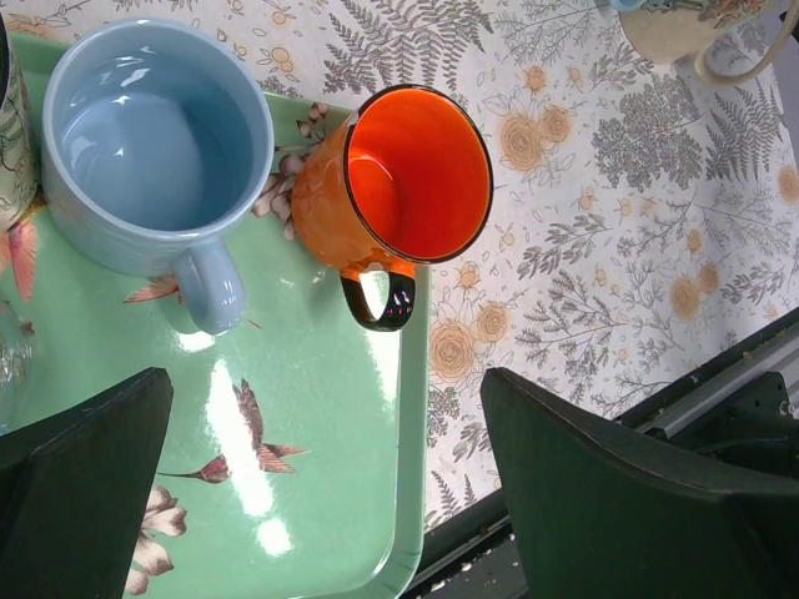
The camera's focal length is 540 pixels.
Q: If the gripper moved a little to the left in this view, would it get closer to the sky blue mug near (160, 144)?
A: yes
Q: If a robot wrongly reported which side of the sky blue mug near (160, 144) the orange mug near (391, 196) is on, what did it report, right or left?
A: left
